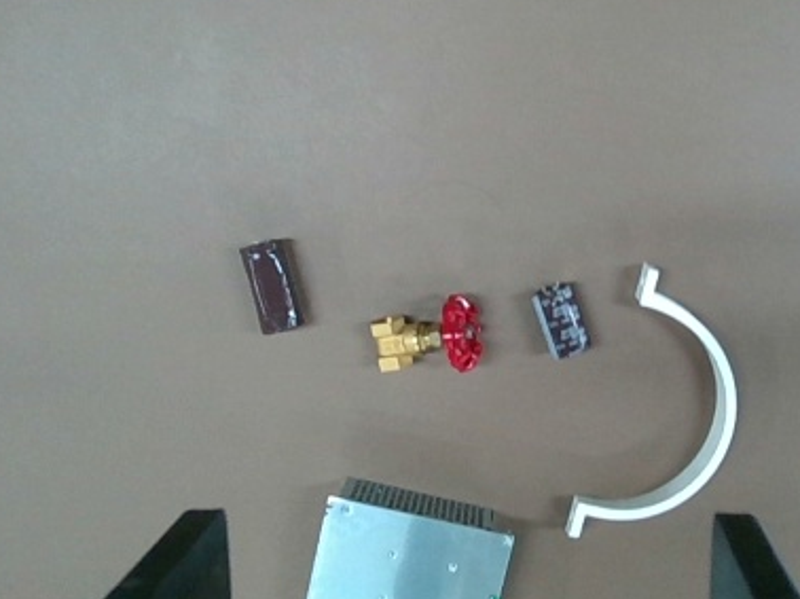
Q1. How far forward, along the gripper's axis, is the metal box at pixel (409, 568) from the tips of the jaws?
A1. ~0.380 m

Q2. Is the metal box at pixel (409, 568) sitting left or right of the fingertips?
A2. left

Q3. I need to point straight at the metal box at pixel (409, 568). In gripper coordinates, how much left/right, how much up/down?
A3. left: 0.067 m, then down: 0.191 m

